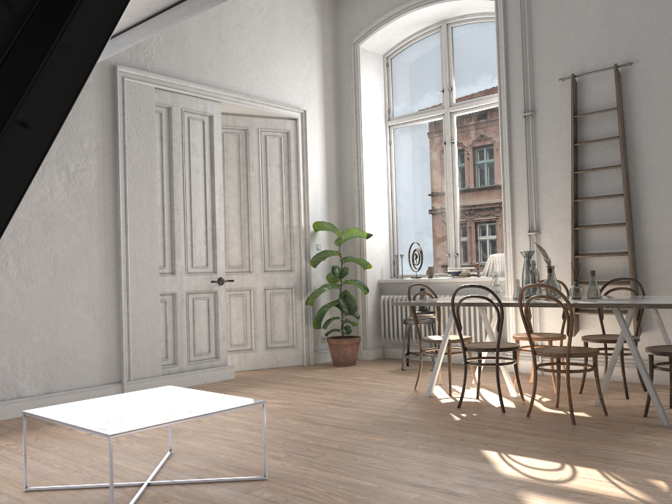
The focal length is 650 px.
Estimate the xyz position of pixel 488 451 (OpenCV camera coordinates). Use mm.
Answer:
(854, 1121, 3632)

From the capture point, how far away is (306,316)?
739 centimetres

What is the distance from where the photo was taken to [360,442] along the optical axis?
3925mm

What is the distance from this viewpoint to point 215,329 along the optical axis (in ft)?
21.3

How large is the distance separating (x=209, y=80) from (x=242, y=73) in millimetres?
460

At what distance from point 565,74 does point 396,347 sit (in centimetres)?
353

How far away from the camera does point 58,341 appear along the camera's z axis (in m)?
5.27

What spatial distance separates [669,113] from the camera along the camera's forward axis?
5479mm

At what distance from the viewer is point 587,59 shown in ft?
19.5

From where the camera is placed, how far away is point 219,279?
6.52 m

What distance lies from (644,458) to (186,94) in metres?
5.02

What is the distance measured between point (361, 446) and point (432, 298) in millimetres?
2263

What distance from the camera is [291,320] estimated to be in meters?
7.33

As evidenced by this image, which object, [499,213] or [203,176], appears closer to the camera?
[203,176]

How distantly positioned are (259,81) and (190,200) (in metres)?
1.62

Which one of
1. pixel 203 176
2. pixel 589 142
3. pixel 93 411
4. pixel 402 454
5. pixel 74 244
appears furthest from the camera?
pixel 203 176

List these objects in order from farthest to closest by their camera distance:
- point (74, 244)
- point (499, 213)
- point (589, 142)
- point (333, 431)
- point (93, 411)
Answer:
point (499, 213)
point (589, 142)
point (74, 244)
point (333, 431)
point (93, 411)

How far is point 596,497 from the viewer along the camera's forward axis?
112 inches

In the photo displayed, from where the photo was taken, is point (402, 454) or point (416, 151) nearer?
point (402, 454)

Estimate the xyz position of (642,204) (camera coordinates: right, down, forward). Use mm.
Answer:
(2655, -412, 5618)

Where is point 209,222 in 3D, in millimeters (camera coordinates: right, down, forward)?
(-1267, -293, 6500)

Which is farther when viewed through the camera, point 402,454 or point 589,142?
point 589,142

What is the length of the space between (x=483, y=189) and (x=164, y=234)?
11.4 feet
